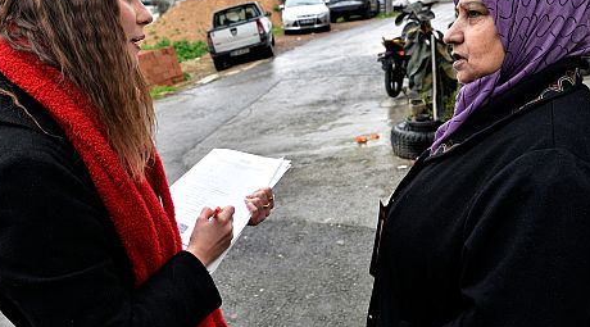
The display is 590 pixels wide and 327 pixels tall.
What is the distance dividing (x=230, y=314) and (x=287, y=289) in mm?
439

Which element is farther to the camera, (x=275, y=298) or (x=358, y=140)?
(x=358, y=140)

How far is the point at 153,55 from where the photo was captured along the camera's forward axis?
12.8m

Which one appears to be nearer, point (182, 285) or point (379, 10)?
point (182, 285)

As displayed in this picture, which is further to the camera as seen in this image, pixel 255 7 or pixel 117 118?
pixel 255 7

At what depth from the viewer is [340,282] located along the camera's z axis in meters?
3.38

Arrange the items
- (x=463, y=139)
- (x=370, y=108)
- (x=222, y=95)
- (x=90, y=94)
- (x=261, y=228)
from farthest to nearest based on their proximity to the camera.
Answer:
(x=222, y=95) > (x=370, y=108) > (x=261, y=228) > (x=463, y=139) > (x=90, y=94)

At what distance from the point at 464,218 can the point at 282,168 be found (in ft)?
2.26

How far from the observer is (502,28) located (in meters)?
1.23

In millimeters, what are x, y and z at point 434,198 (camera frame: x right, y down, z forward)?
(339, 85, 1230)

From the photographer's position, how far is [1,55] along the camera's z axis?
1.00 m

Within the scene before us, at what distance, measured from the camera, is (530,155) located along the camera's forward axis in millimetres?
1044

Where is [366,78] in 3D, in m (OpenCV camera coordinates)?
(1.46, -1.74, 10.35)

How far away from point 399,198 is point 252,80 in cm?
1079

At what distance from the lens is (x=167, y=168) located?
243 inches

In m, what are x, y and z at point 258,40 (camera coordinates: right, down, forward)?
(-1.03, -3.46, 14.04)

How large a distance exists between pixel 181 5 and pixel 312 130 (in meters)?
24.3

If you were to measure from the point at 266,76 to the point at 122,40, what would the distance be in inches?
439

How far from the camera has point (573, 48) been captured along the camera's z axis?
3.91 ft

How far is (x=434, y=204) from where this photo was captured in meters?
1.22

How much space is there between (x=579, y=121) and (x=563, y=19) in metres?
0.25

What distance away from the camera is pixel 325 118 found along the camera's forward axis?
308 inches

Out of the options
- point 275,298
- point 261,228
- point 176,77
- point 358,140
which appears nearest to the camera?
point 275,298
